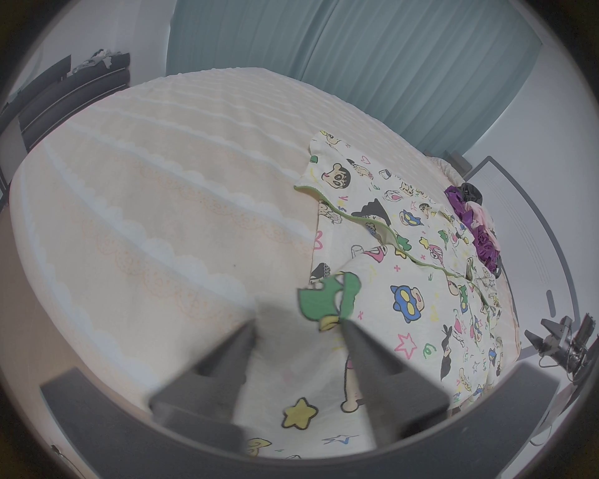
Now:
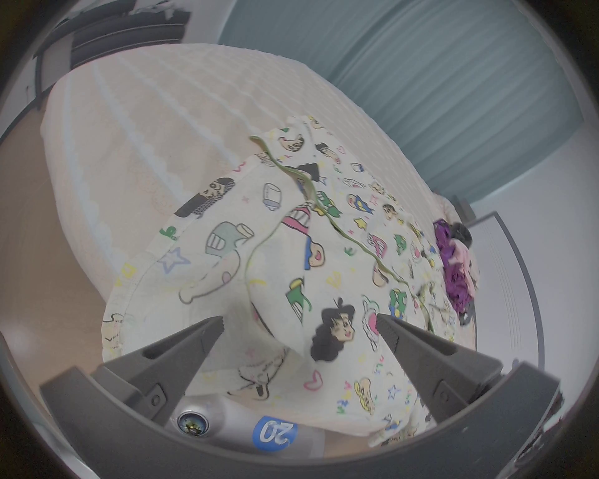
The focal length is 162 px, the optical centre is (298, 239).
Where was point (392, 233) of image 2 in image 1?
[436, 231]
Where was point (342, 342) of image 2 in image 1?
[449, 356]
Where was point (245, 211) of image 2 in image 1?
[359, 296]
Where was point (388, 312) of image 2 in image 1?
[461, 309]
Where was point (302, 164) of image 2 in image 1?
[364, 205]
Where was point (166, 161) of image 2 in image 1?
[236, 276]
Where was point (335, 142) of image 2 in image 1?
[357, 153]
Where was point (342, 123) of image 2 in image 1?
[339, 123]
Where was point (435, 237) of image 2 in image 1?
[452, 206]
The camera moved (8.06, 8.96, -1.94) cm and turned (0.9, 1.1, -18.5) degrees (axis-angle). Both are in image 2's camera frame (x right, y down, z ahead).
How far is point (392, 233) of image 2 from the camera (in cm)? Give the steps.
Same point in image 1: (436, 231)
Lens distortion: too large to triangulate
Estimated depth ≈ 28.5 cm
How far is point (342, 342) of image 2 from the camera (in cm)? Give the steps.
Same point in image 1: (449, 356)
Lens distortion: too large to triangulate
Estimated depth ≈ 13.8 cm
